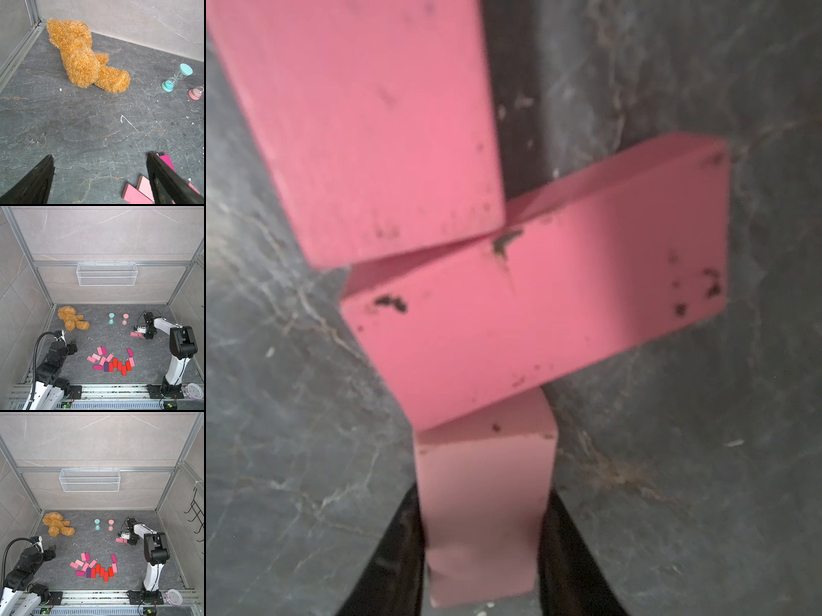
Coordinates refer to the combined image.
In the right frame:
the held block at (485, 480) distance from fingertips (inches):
1
